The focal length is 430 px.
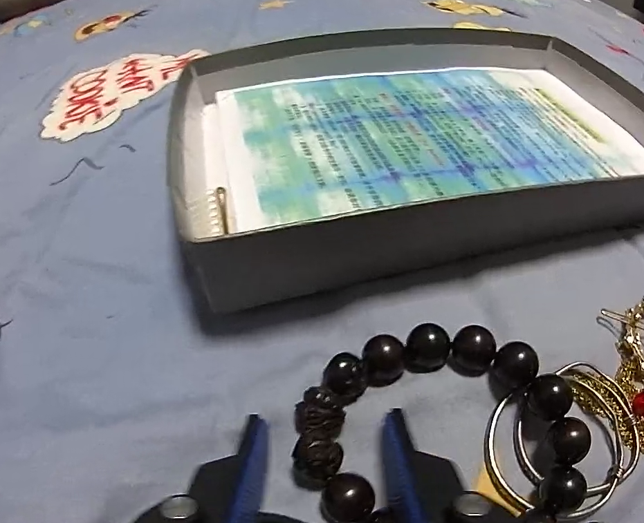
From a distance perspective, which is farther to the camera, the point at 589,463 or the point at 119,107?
the point at 119,107

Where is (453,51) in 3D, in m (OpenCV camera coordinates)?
(0.098, -0.164, 0.287)

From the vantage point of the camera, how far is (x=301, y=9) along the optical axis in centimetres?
44.2

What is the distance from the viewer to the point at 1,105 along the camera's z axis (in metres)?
0.322

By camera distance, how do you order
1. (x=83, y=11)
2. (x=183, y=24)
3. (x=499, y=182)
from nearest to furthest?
(x=499, y=182) < (x=183, y=24) < (x=83, y=11)

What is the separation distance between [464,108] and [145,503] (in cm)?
27.0

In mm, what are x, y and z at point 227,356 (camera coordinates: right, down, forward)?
(-32, 32, 139)

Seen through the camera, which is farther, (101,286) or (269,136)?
(269,136)

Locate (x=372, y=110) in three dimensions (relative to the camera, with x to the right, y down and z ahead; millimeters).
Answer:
(30, -94, 250)

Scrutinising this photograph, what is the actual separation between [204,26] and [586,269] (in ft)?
1.455

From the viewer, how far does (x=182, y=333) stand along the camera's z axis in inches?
5.74

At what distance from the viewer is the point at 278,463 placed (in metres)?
0.110

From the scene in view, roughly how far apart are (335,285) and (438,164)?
9.8 centimetres

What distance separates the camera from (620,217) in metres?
0.166

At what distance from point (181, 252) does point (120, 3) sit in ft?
2.201

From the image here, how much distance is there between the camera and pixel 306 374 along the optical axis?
5.16 inches

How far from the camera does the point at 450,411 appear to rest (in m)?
0.121

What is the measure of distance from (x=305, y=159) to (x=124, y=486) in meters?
0.169

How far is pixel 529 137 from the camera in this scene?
231mm

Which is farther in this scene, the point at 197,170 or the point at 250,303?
the point at 197,170

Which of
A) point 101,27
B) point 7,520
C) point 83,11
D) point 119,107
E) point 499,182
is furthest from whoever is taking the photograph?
point 83,11

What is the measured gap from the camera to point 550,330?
138 mm

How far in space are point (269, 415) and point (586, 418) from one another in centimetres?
10.5
